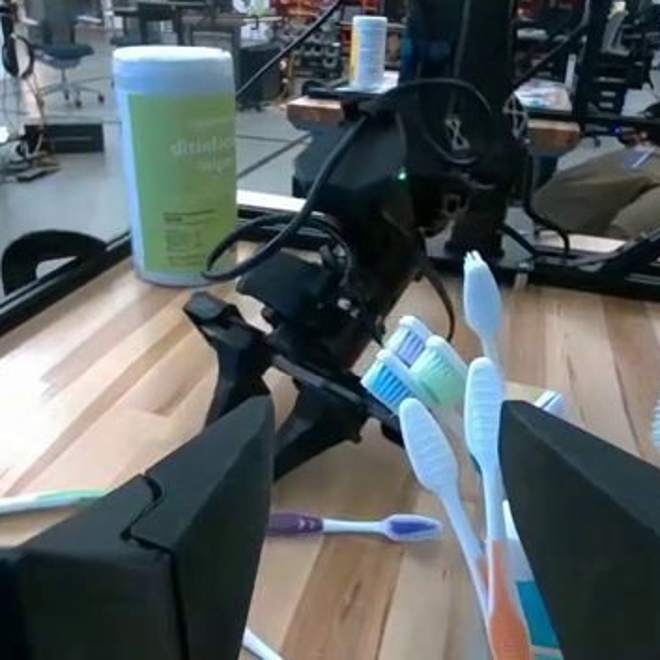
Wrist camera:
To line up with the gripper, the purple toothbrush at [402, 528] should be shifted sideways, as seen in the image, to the left.
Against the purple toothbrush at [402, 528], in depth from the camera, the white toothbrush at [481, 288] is closer.
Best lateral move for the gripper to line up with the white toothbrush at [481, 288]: right.
